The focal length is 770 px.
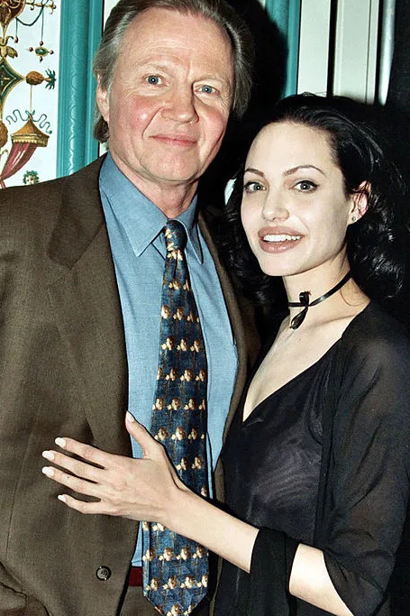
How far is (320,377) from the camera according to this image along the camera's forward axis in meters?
1.27

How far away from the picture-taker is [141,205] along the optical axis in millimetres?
1351

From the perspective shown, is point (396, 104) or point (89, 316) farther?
point (396, 104)

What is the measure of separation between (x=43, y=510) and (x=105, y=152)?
2.24ft

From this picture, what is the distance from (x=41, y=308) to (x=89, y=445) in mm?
231

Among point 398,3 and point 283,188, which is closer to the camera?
point 283,188

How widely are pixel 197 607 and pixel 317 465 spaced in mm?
374

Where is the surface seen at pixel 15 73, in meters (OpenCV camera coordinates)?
(-0.36, -0.44, 1.49)

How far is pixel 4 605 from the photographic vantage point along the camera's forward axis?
120 cm

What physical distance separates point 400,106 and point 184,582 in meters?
1.05

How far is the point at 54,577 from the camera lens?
1.20m

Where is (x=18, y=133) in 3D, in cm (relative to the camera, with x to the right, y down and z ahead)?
(-36, -34, 151)

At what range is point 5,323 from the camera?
119cm

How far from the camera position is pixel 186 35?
1.31m

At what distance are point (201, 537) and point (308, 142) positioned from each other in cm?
67

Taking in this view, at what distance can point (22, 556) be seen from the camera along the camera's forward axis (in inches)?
47.0

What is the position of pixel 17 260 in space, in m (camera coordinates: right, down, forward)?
(-0.29, -0.07, 1.20)

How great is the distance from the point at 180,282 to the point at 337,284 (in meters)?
0.28

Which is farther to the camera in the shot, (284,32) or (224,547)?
(284,32)

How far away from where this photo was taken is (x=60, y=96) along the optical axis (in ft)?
5.03

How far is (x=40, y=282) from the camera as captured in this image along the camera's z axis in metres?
1.20
